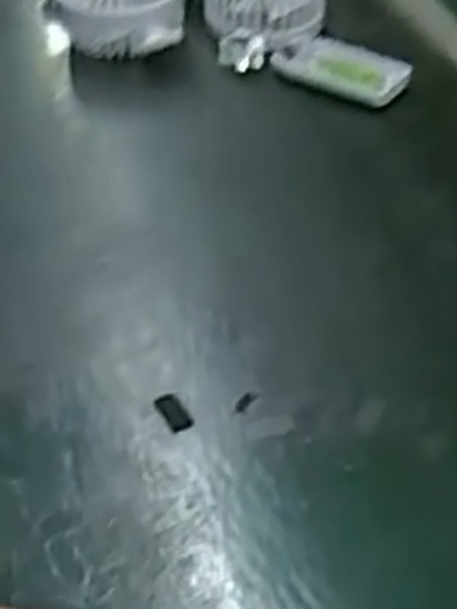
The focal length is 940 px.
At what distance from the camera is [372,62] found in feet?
2.153

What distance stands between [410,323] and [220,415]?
0.111 meters

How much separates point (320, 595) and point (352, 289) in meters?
0.179

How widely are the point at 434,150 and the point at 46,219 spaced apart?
0.237m

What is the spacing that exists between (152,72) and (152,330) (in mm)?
265

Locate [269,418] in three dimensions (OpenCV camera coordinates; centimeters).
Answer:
(1.9, 5.3, 43.6)

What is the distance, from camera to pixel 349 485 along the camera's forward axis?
1.330 ft

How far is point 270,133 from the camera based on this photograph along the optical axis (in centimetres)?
63.0

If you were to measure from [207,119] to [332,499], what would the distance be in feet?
1.054

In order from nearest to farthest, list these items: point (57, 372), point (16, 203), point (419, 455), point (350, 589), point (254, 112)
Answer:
point (350, 589), point (419, 455), point (57, 372), point (16, 203), point (254, 112)

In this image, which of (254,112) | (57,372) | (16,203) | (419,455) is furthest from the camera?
(254,112)

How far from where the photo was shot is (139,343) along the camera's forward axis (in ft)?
1.559

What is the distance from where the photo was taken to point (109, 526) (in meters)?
0.398

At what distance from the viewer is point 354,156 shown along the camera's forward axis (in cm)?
59.3

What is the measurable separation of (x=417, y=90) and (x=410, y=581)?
0.380 m

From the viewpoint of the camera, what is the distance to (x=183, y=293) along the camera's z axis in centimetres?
50.2

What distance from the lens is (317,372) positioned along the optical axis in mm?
452

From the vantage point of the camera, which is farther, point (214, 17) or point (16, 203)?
point (214, 17)

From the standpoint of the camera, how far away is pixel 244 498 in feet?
1.328

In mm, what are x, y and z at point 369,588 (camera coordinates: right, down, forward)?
(56, 114, 367)

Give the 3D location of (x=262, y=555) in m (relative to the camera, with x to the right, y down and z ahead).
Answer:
(0.014, 0.103, 0.381)

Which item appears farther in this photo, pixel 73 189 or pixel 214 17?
pixel 214 17

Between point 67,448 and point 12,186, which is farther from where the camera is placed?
point 12,186
